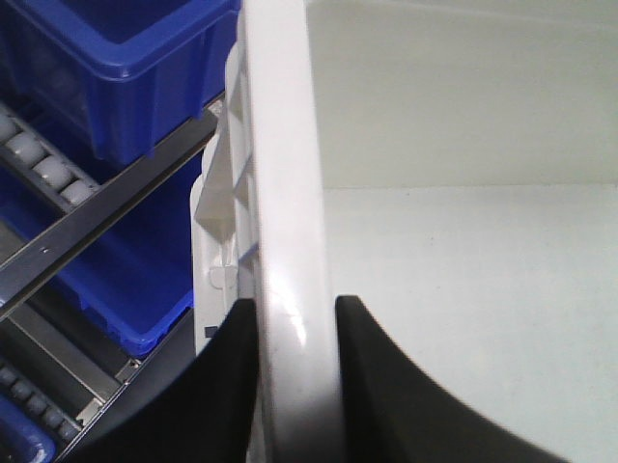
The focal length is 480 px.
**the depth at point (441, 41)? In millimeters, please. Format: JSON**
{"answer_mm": 189}

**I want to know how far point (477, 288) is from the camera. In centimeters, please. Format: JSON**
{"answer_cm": 33.9}

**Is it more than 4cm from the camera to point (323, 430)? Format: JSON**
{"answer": true}

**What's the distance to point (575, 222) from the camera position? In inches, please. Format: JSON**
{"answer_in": 15.0}

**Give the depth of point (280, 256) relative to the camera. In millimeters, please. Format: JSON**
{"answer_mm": 100}

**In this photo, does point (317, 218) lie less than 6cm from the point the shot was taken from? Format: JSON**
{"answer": false}

